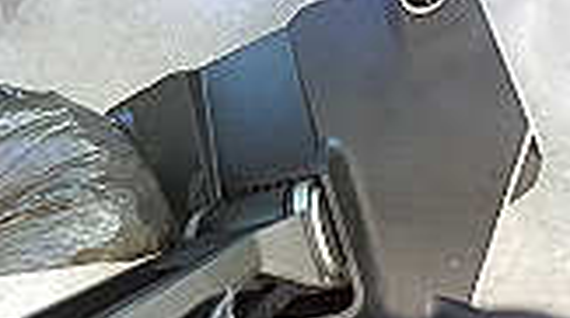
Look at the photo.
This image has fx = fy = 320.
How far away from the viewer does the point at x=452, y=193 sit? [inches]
14.3 in

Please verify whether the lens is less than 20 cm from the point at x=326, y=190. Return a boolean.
false

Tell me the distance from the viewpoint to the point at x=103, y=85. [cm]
83.4 cm

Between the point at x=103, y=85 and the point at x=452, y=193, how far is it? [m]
0.853 m

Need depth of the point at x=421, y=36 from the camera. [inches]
14.9 in

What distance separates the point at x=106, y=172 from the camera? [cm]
30.9 cm

